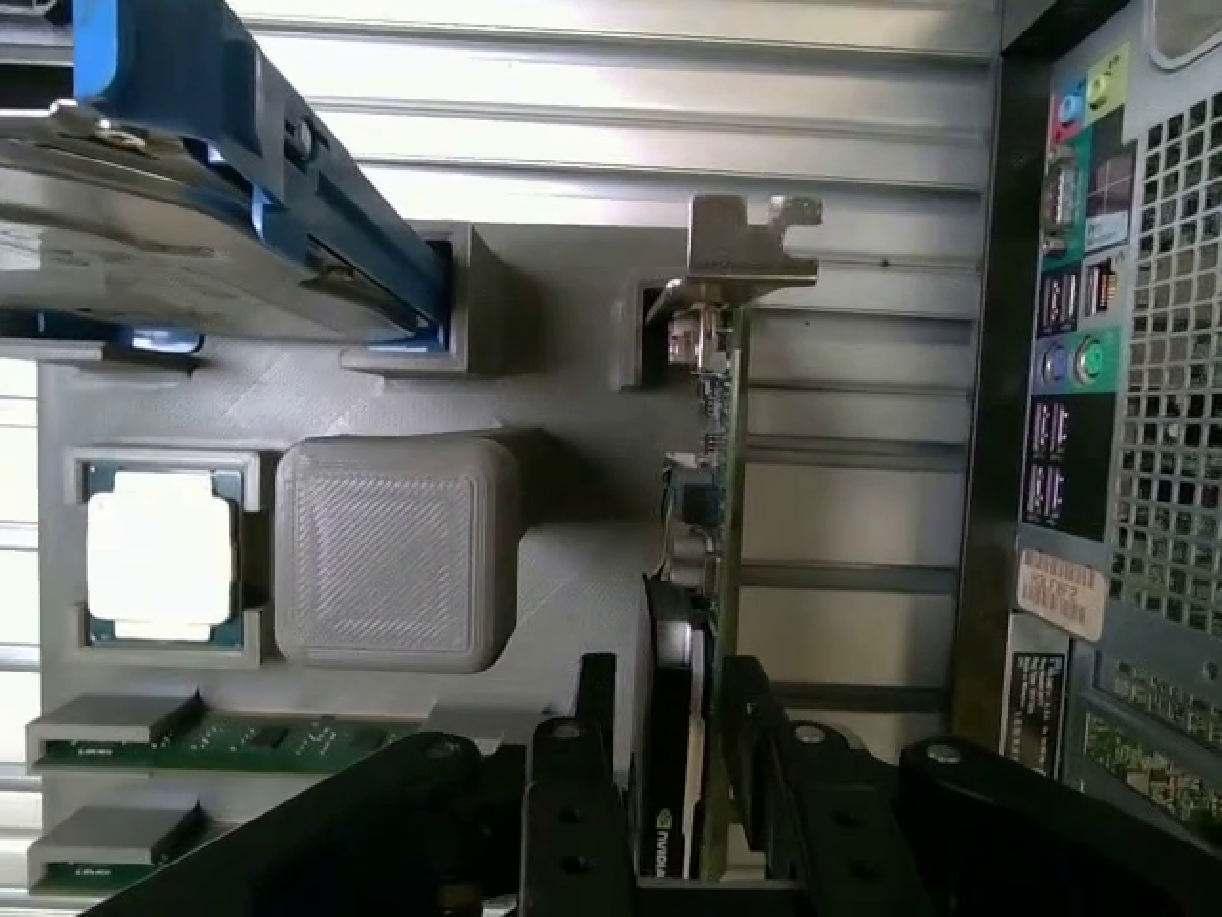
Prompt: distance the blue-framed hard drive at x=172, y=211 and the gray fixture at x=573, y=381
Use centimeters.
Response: 14 centimeters or so.

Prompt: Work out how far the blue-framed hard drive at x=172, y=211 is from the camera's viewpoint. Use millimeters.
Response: 97 millimeters or so.

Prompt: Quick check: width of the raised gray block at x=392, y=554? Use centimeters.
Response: Roughly 3 centimeters.

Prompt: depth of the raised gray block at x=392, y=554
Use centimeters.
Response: The depth is 9 centimeters.

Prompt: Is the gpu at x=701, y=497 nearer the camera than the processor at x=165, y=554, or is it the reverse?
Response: The gpu, by the look of it.

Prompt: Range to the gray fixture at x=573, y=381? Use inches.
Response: Looks like 9 inches.

